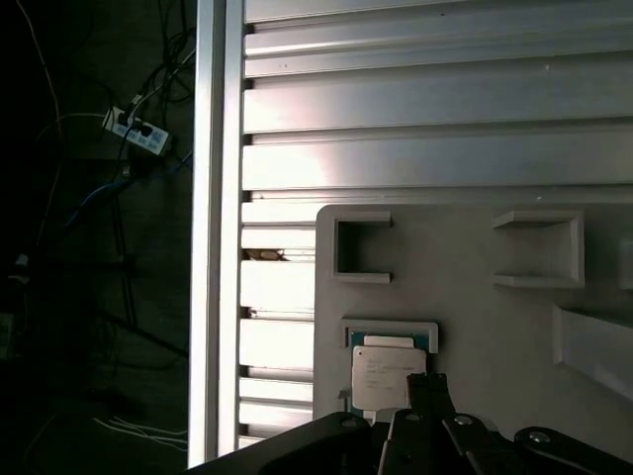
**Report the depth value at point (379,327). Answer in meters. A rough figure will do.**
Estimated at 0.23 meters.

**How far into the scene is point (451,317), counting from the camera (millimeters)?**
Somewhere near 230 millimeters.

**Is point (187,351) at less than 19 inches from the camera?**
no

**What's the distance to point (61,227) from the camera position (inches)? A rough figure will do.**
Roughly 47 inches.

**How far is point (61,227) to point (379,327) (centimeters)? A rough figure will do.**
I'd say 126 centimeters.

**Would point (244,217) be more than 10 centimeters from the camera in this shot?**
yes

